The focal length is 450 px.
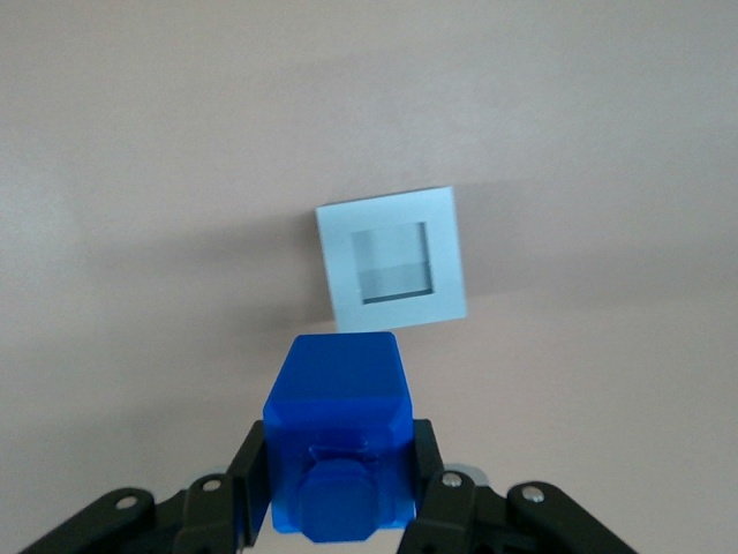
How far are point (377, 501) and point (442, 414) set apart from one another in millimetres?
298

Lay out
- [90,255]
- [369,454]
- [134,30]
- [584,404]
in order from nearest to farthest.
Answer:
1. [369,454]
2. [134,30]
3. [90,255]
4. [584,404]

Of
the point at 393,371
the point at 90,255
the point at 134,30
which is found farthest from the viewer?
the point at 90,255

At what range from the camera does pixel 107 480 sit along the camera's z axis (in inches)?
16.37

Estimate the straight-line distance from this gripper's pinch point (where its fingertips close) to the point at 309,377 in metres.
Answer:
0.022

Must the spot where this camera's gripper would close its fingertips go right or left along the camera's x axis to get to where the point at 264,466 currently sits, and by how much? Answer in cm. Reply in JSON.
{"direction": "left", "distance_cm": 2.3}

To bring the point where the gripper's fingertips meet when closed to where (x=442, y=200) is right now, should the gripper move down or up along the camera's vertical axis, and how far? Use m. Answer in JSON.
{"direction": "up", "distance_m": 0.105}

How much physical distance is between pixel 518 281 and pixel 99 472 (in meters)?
0.426

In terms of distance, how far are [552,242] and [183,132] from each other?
1.054 feet

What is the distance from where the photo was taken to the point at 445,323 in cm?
39.5

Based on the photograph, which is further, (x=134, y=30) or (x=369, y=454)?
(x=134, y=30)

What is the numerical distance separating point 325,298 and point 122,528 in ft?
0.968

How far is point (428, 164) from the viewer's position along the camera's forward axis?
1.204ft

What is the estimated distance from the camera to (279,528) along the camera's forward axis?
0.138 m

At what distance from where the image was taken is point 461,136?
36.4 centimetres

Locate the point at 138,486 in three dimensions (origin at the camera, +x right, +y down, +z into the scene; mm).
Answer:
(-223, 198, 418)

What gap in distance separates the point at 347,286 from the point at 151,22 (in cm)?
25.7

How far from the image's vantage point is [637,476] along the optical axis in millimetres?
432

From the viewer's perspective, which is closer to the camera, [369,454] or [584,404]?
[369,454]

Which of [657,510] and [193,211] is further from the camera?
[657,510]

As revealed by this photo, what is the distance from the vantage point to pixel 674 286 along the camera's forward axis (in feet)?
1.293

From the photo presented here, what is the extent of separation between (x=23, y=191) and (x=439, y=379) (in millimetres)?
387

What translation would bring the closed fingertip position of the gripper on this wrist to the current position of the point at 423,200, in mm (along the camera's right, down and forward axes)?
(43, -105, 143)

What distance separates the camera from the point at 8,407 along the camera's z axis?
1.307ft

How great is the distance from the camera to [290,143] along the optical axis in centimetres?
36.1

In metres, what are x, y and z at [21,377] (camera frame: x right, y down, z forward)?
(-0.315, 0.090, 0.393)

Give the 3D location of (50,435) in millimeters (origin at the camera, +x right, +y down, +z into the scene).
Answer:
(-298, 146, 405)
